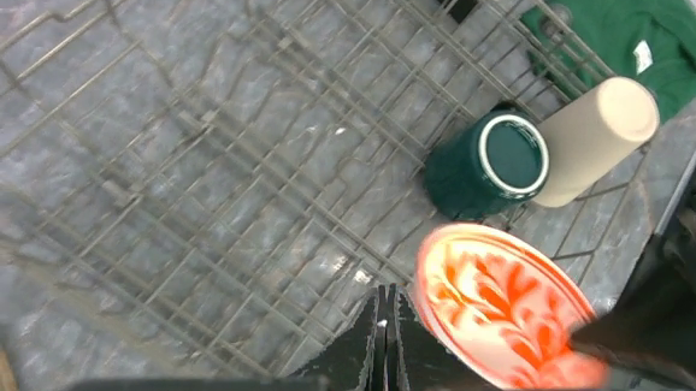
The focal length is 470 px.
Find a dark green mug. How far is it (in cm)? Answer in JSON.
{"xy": [490, 167], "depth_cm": 38.9}
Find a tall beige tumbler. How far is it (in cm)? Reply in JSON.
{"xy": [600, 126], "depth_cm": 38.8}
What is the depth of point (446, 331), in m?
0.230
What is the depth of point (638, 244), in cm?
55.7
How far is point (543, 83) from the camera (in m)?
0.546
